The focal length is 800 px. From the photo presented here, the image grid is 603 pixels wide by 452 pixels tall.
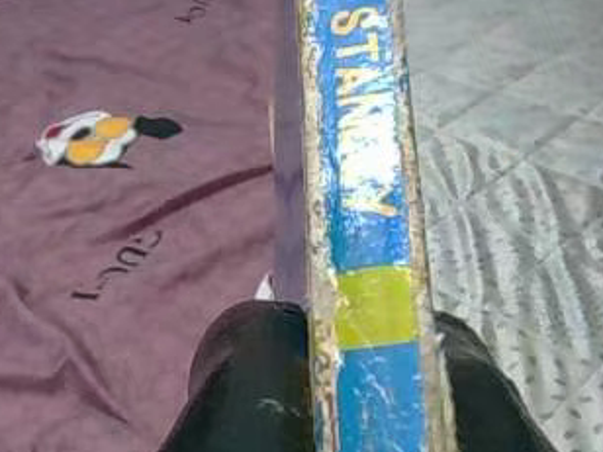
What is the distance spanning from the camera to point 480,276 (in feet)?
2.031

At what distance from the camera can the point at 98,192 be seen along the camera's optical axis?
2.309 feet

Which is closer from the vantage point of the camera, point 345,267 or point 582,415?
point 345,267

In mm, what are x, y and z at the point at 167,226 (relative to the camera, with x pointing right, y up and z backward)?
(-111, -1, -658)

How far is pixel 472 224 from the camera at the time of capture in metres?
0.674

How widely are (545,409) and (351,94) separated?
1.578ft

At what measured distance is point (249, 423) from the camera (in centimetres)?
6.7

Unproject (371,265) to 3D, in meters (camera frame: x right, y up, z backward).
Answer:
(0.006, -0.003, -0.067)

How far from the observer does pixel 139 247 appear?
637 mm

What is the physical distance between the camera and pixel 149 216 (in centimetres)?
66.8

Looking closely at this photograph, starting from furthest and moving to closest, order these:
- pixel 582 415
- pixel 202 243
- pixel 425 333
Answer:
pixel 202 243 → pixel 582 415 → pixel 425 333

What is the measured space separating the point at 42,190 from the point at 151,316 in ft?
0.699

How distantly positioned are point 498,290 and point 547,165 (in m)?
0.181

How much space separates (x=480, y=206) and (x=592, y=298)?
0.136m

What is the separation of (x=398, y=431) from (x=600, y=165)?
2.364ft

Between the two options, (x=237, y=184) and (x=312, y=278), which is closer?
(x=312, y=278)

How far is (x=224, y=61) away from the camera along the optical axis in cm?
88.5

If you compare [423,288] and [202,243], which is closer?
[423,288]

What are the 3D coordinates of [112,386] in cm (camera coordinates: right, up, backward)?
(-12.5, -10.7, -52.0)

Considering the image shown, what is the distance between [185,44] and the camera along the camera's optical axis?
36.57 inches

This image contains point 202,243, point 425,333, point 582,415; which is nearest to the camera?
point 425,333

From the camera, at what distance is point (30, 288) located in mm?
600

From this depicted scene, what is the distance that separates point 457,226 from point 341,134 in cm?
61.1
